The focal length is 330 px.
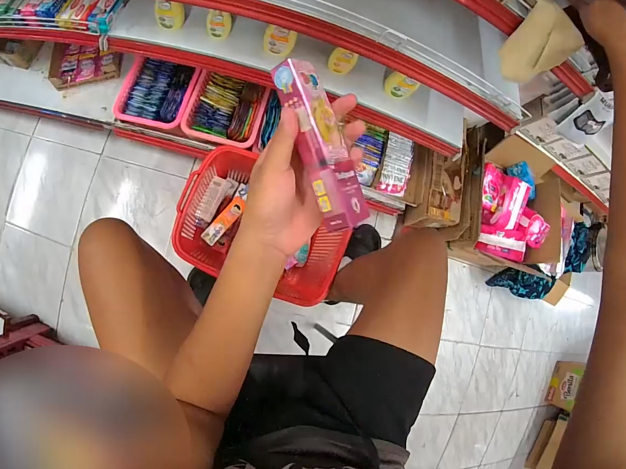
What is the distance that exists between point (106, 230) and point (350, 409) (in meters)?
0.425

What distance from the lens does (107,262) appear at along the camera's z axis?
1.238 feet

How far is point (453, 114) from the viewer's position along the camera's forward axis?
2.461 ft

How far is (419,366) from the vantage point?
481mm

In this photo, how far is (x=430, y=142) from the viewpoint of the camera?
29.46 inches

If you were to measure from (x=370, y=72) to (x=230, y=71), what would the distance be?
307mm

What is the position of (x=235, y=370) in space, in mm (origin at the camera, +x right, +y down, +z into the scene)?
(-82, 147, 331)

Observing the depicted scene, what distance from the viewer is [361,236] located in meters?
1.034

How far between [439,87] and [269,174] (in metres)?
0.425

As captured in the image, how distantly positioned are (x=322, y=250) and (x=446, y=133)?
1.572ft

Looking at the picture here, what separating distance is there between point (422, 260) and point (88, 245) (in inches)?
20.23

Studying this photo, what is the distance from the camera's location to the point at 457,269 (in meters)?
1.196

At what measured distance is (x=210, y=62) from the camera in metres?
0.608

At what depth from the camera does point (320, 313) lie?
101.7 cm

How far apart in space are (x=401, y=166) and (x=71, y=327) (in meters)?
1.098

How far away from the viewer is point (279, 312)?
0.956 meters

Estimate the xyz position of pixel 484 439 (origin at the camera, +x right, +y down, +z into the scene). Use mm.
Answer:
(819, 958, 1197)

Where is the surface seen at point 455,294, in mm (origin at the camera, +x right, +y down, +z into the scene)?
(549, 233, 1189)
